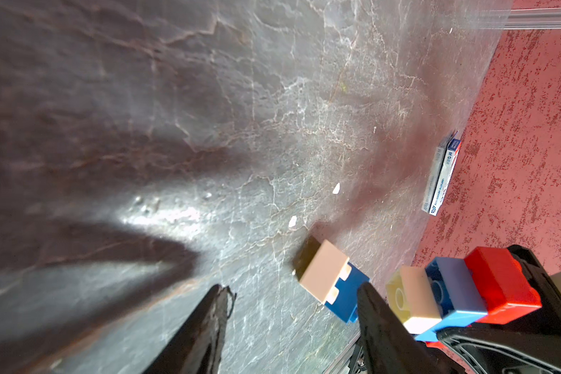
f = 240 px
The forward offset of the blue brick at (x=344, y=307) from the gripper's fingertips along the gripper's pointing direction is 41 mm.
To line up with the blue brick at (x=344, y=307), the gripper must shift right.
